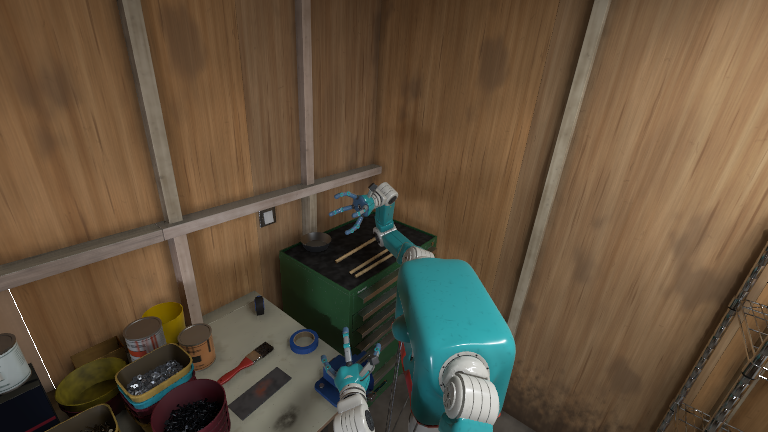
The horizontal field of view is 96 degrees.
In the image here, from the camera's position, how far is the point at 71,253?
3.356 ft

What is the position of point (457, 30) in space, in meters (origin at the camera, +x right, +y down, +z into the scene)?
(0.330, -0.834, 1.556)

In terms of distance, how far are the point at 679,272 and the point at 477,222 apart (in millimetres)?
807

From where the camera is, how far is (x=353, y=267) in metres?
1.554

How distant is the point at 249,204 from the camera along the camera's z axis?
4.692ft

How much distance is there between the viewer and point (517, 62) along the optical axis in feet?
4.722

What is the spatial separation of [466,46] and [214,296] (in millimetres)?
1572

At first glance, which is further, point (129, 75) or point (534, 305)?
point (534, 305)

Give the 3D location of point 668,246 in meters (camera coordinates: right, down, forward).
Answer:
(1.065, 0.114, 1.296)

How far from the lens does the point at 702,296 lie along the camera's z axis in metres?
1.275

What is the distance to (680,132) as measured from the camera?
1.184 metres

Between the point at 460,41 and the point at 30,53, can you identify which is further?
the point at 460,41

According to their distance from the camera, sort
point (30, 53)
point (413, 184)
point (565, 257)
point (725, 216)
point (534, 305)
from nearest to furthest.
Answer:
point (30, 53)
point (725, 216)
point (565, 257)
point (534, 305)
point (413, 184)

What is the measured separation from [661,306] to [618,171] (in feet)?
1.851

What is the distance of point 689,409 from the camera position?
140.8cm

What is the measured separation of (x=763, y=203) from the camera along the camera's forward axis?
1.108 metres

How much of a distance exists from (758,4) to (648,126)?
399 mm

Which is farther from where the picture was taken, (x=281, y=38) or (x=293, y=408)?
(x=281, y=38)

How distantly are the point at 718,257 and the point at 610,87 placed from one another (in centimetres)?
70.8

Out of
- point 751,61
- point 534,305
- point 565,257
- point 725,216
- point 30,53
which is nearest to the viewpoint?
point 30,53

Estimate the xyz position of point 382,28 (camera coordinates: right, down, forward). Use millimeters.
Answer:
(-8, -971, 1793)

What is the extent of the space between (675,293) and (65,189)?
2.102 metres

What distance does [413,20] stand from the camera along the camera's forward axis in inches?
65.88
